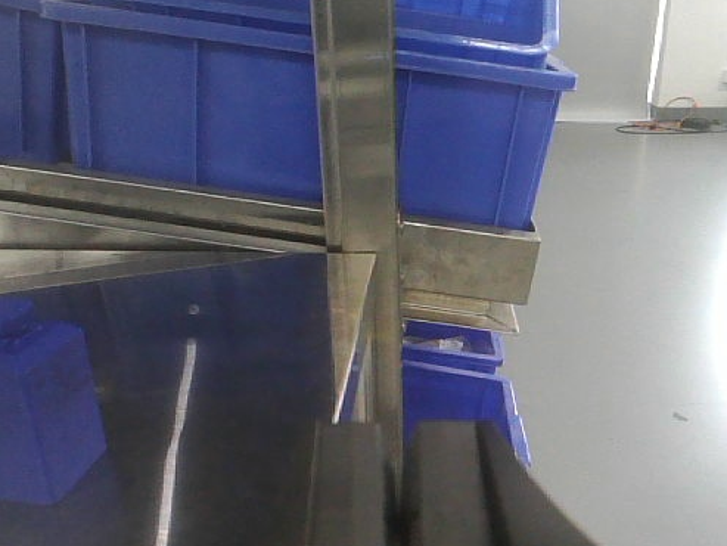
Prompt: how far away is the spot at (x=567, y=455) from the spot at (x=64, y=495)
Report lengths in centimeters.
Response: 131.4 centimeters.

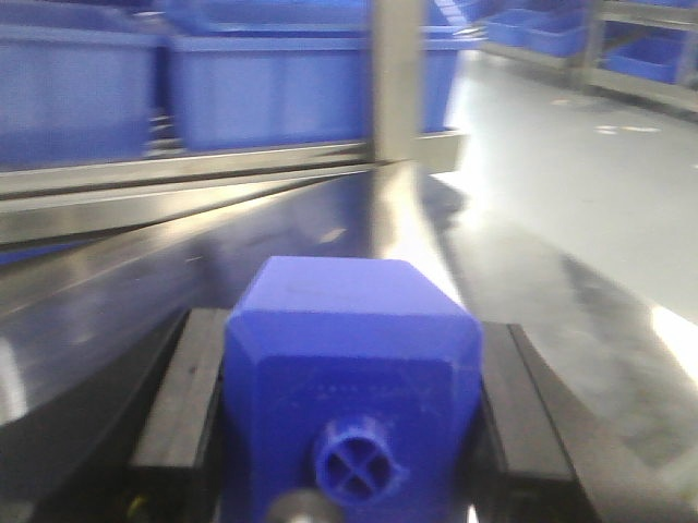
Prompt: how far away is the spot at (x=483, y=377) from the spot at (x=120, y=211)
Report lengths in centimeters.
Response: 62.1 centimeters.

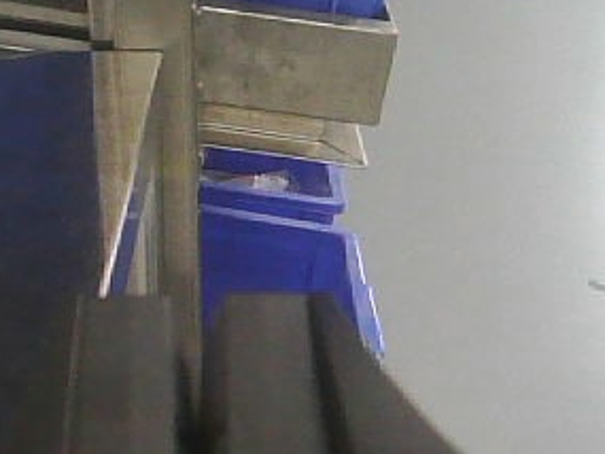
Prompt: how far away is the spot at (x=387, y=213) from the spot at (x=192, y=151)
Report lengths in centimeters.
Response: 128.5 centimeters.

